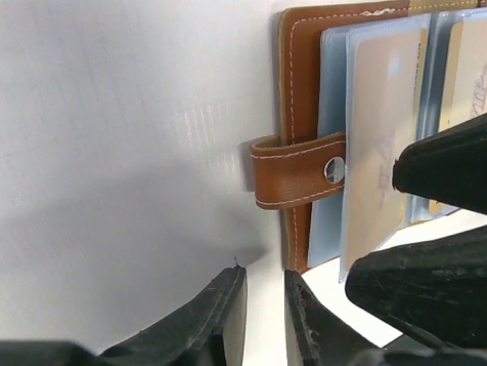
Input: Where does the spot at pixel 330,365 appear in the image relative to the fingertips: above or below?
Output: In the image, the spot at pixel 330,365 is below the fingertips.
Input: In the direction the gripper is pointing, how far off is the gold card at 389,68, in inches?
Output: 2 inches from the fingertips.
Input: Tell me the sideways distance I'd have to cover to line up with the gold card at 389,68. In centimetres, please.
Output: About 4 centimetres to the right, I think.
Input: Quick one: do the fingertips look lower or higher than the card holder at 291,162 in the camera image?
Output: The fingertips are lower in the camera image.
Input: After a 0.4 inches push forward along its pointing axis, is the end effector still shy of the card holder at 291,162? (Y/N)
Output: Y.
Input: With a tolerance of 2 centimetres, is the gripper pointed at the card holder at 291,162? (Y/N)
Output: N.
